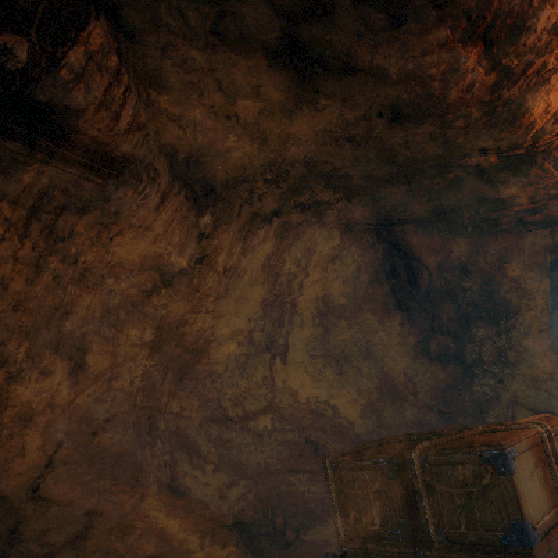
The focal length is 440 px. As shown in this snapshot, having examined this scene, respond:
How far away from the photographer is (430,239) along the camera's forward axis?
8.50 m

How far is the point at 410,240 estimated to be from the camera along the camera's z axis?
8283mm

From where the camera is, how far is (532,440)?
4191 millimetres

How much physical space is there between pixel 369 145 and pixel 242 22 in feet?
6.36

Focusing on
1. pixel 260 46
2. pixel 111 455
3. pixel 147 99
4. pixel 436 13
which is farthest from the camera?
pixel 111 455

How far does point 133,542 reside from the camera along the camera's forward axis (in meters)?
4.03

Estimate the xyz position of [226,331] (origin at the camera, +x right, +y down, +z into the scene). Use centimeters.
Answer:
(-83, 85, 705)

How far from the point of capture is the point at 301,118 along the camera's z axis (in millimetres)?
4595

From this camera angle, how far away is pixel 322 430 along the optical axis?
7566 mm

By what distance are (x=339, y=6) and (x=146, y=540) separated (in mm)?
4856

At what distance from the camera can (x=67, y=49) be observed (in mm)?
3022

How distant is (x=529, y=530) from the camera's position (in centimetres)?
353

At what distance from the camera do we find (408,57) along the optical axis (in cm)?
361

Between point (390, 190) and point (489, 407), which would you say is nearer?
point (390, 190)

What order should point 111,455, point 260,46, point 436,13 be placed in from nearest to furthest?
point 436,13 < point 260,46 < point 111,455

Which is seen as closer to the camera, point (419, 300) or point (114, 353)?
point (114, 353)

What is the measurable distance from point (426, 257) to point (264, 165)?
443 centimetres

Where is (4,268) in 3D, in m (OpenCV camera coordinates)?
(-2.28, -0.08, 3.69)

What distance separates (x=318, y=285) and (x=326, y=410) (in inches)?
86.6

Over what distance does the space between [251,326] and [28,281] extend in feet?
13.3

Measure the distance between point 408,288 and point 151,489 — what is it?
5.83m

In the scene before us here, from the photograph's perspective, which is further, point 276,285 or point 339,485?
point 276,285

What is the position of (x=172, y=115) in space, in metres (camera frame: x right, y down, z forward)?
(-1.01, -1.54, 4.36)
